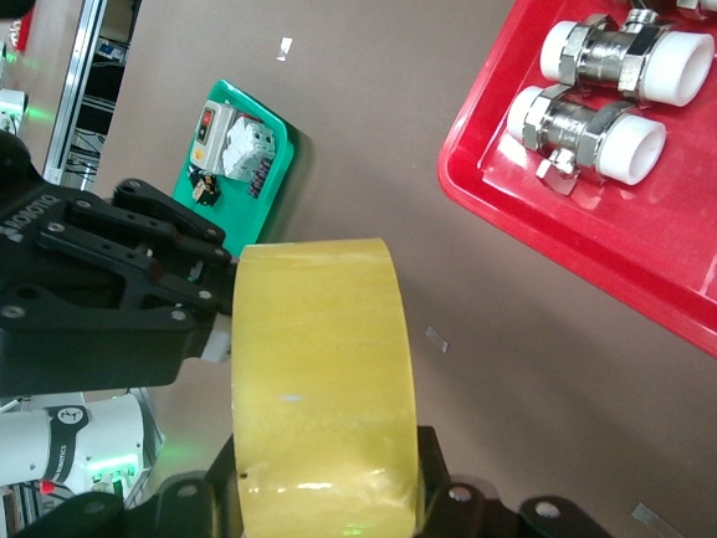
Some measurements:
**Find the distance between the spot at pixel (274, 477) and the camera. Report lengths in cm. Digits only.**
12.9

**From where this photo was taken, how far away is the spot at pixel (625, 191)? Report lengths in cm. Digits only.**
33.9

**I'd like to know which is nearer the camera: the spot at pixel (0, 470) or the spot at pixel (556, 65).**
spot at pixel (556, 65)

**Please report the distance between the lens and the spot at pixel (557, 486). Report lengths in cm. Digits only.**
34.6

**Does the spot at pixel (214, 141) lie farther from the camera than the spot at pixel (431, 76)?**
Yep.

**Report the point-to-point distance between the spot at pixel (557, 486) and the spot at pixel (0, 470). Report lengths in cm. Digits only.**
79.2

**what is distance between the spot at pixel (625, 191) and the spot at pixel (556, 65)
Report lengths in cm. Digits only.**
10.4

